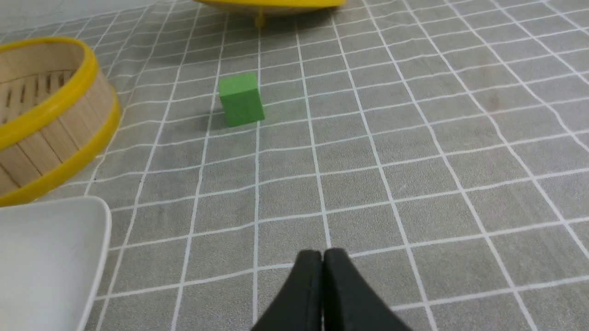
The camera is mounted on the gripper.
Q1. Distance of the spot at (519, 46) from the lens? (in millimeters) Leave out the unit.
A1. 428

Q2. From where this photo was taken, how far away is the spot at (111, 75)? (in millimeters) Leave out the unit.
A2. 530

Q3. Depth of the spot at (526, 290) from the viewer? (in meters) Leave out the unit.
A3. 0.227

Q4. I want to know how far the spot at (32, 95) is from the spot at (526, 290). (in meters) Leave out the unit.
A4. 0.496

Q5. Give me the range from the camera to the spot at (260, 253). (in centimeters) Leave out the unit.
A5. 27.5

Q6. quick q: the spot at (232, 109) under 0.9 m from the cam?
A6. Yes.

